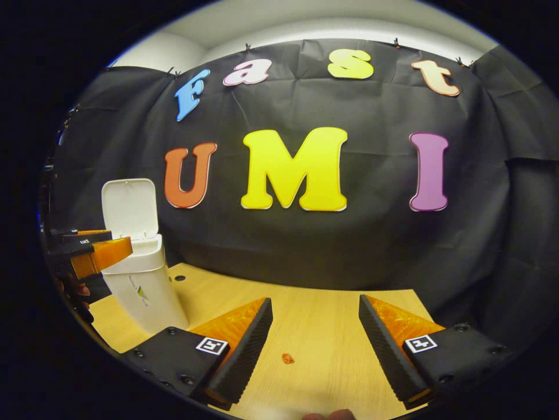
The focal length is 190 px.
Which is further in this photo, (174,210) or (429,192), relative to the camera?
(174,210)

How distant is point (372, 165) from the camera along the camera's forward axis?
1.667ft

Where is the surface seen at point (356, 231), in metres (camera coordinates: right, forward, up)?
(0.241, 0.548, -0.078)

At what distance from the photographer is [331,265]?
0.61m

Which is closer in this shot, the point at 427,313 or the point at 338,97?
the point at 427,313

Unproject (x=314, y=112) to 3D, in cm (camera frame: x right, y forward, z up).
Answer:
(10.4, 57.1, 39.0)

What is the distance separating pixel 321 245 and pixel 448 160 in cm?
56.8

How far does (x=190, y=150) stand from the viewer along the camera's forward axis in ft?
2.40

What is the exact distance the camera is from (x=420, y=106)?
1.472ft

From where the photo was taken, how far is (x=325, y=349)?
1.127 feet

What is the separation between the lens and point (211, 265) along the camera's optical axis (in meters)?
0.77

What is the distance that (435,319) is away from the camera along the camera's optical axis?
483mm

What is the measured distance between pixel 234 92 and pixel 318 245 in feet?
2.63

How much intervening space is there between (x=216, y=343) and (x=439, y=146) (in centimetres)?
73.9

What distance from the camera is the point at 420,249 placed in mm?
498

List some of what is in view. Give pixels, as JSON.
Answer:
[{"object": "garbage bin", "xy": [147, 273]}]

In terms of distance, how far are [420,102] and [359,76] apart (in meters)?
0.28

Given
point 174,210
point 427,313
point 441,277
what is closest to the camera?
point 427,313
